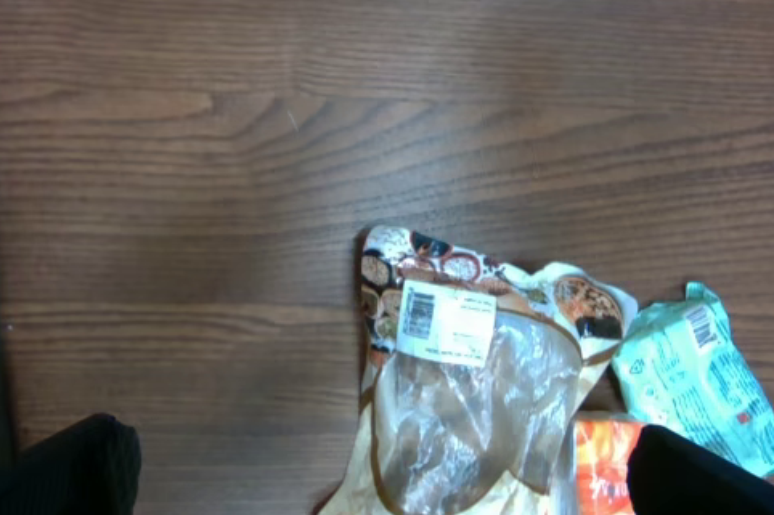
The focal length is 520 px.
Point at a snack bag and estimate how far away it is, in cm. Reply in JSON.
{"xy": [689, 387], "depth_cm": 31.3}
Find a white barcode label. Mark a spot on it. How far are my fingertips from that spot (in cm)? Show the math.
Where the fingertips would meet: pixel (374, 447), depth: about 9.5 cm
White barcode label: pixel (447, 315), depth: about 27.0 cm
Ahead = object depth - fingertip depth = 27.0 - 9.5 = 17.5 cm
Right of the fingertips: about 3.6 cm
Down from the fingertips: about -0.7 cm
Total distance = sqrt(ahead^2 + right^2 + down^2) = sqrt(17.5^2 + 3.6^2 + (-0.7)^2) = 17.9 cm
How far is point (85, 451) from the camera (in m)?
0.083
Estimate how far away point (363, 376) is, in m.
0.309
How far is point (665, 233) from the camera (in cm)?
33.0
